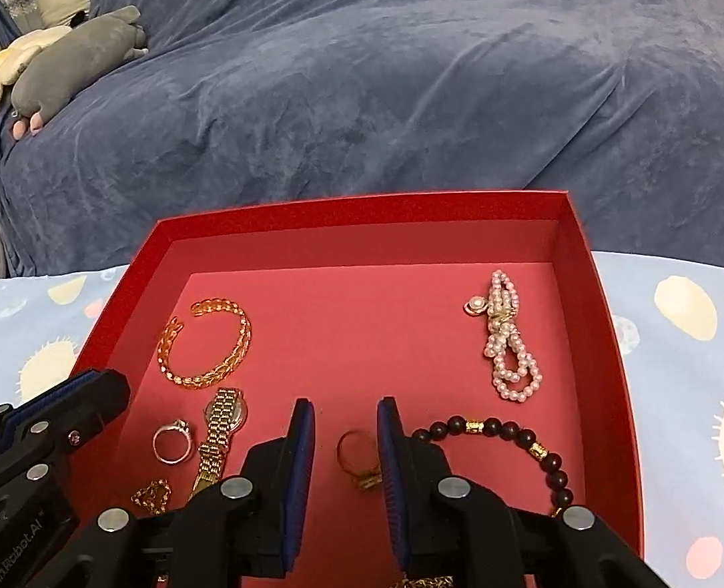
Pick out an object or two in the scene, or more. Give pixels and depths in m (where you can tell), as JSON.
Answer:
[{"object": "dark bead bracelet", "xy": [510, 429]}, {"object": "silver ring", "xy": [172, 444]}, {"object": "gold watch", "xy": [222, 424], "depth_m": 0.185}, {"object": "open gold bangle", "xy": [207, 353]}, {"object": "red tray", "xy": [611, 350], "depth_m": 0.128}, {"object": "gold ring", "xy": [357, 457]}]

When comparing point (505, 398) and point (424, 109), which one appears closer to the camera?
point (505, 398)

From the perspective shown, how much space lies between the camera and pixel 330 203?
0.212 meters

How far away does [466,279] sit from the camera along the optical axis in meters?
0.221

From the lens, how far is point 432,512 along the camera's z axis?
7.3 cm

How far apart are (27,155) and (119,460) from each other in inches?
37.98

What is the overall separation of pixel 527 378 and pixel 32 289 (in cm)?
40.7

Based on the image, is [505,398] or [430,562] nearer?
[430,562]

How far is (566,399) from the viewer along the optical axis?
16.4cm

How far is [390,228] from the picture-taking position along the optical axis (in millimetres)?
219

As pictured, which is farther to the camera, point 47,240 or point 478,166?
point 47,240

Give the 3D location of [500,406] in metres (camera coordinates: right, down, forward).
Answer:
(0.062, 0.049, 0.171)

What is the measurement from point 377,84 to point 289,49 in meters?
0.185

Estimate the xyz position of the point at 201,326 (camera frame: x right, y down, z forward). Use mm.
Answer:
(-97, 19, 234)

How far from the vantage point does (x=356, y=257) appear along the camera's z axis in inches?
9.29

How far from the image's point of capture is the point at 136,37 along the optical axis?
2.898 feet

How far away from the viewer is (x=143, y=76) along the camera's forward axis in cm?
70.8

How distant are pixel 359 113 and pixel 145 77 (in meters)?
0.507
